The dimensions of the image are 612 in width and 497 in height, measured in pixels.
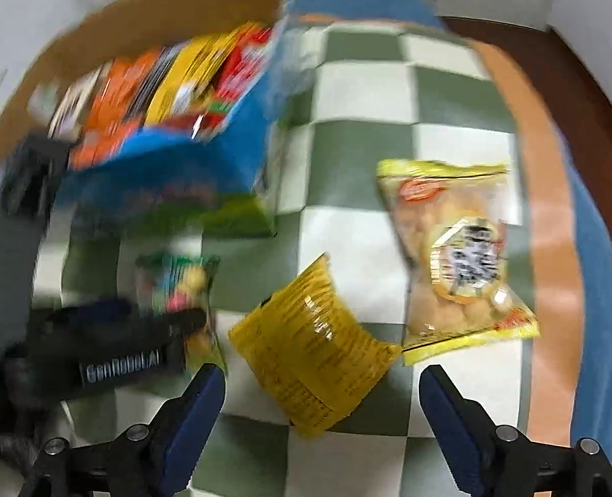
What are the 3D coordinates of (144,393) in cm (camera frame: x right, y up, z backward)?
(-12.8, -10.9, -20.3)

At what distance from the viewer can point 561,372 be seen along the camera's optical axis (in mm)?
152

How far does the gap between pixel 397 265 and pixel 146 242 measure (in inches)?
7.35

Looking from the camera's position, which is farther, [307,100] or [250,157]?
[307,100]

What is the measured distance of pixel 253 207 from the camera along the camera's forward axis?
0.534 feet

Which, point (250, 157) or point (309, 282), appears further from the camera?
point (309, 282)

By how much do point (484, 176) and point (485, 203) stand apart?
0.018 meters

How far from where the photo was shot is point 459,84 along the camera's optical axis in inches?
8.97

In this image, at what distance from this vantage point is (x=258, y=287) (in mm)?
206

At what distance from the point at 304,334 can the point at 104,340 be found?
109 millimetres

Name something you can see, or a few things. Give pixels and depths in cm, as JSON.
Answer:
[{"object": "candy bag", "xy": [184, 276], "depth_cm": 20.8}]

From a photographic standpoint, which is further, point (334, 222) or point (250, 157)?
point (334, 222)

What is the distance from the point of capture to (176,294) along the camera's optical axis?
20.5 cm

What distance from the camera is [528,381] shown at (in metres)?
0.158

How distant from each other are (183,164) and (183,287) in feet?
0.363

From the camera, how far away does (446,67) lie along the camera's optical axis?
0.240 meters

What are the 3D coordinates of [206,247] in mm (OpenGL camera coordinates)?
(-71, 1, -218)

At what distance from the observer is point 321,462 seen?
17.1 centimetres
